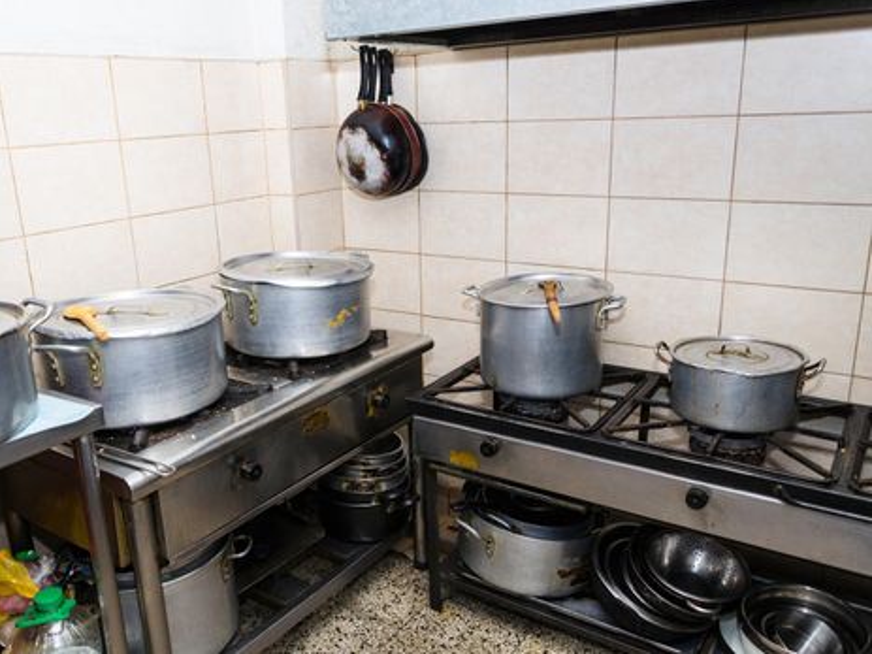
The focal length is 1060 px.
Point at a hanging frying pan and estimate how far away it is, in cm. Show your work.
Location: (373, 140)
Endpoints: (366, 46), (377, 196)
Size in pixels = sqrt((377 - 366)**2 + (196 - 46)**2) = 150 px
Physical size ~ 42.4 cm
Depth = focal length * physical size / size in pixels = 1060 * 42.4 / 150 = 299.6 cm
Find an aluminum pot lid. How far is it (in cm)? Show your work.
Location: (136, 313)
Endpoints: (38, 328), (221, 306)
Size in pixels = sqrt((221 - 38)**2 + (328 - 306)**2) = 184 px
Physical size ~ 41.5 cm
Depth = focal length * physical size / size in pixels = 1060 * 41.5 / 184 = 239.1 cm
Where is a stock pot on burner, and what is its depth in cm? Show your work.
Location: (737, 381)
Endpoints: (669, 374), (818, 374)
Size in pixels = 818 - 669 = 149 px
Physical size ~ 32.5 cm
Depth = focal length * physical size / size in pixels = 1060 * 32.5 / 149 = 231.2 cm
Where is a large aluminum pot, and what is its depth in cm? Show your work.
Location: (138, 355)
Endpoints: (36, 357), (225, 355)
Size in pixels = sqrt((225 - 36)**2 + (357 - 355)**2) = 189 px
Physical size ~ 40.3 cm
Depth = focal length * physical size / size in pixels = 1060 * 40.3 / 189 = 226.0 cm
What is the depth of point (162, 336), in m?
2.23
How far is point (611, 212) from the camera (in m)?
2.81
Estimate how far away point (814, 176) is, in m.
2.50
